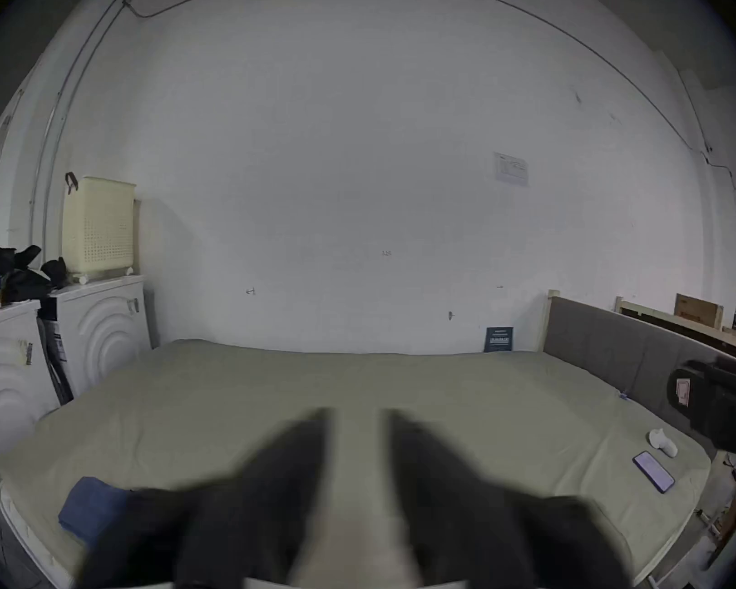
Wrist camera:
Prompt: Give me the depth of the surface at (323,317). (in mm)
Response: Close to 1189 mm.

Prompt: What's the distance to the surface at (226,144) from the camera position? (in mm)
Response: Looks like 1030 mm.

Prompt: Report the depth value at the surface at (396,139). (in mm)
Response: It's roughly 1090 mm from the lens.

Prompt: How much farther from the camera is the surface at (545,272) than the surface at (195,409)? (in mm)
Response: 647 mm, approximately.

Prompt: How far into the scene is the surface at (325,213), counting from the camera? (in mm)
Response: I'd estimate 1126 mm.

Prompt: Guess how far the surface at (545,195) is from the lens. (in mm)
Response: The depth is 1168 mm.

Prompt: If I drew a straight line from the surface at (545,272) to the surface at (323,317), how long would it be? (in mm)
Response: 1230 mm

